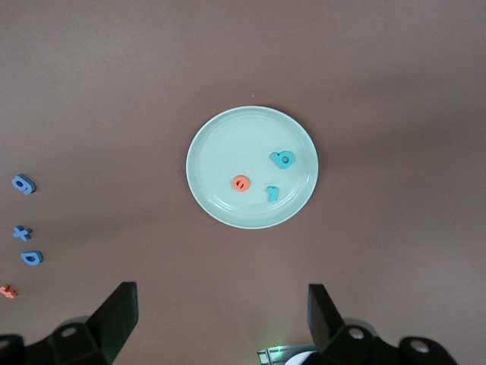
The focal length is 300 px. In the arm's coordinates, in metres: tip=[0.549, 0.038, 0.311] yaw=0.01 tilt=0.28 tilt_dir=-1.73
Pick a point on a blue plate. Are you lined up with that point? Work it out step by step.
Blue plate: pixel (235, 144)
Spot straight below the gripper: (245, 146)
Error right in the picture ≈ -0.015 m
Error up in the picture ≈ 0.002 m
Picture right, in the arm's axes = (cos(yaw), sin(yaw)) = (cos(0.01), sin(0.01)) = (1.000, 0.010)
Picture up, in the arm's axes = (-sin(yaw), cos(yaw)) = (-0.010, 1.000)
Move = error right · picture right + error up · picture up = -0.015 · (1.000, 0.010) + 0.002 · (-0.010, 1.000) = (-0.015, 0.002) m
Target = tip + move = (0.549, 0.038) + (-0.015, 0.002) = (0.534, 0.040) m
Distance to move = √((-0.015)² + 0.002²) = 0.015 m
Lined up (within 0.02 m)? 0.015 < 0.02, so yes
